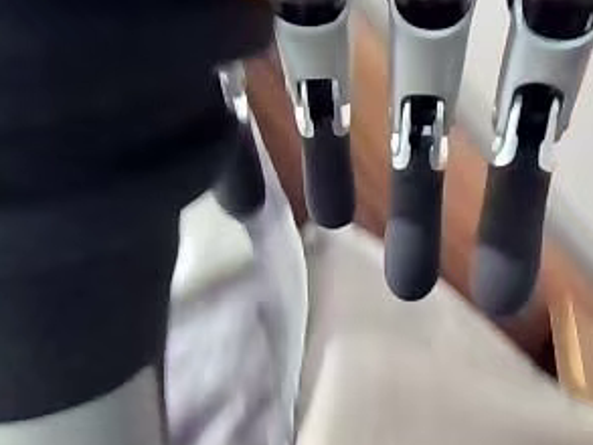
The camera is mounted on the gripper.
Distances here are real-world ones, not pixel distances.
distance between the point at (537, 59) and the point at (197, 142) ... 78 mm
distance between the point at (130, 371) and the point at (191, 75) ... 34 mm
distance between the point at (25, 431) and the point at (456, 15) ... 103 mm
the point at (456, 15) vs the point at (221, 150) nearer ... the point at (221, 150)
deeper of the point at (537, 59) and the point at (191, 75) ... the point at (537, 59)
depth of the point at (197, 142) ... 64 mm
viewer distance to the point at (130, 371) ... 74 mm
the point at (25, 431) depth ... 70 mm
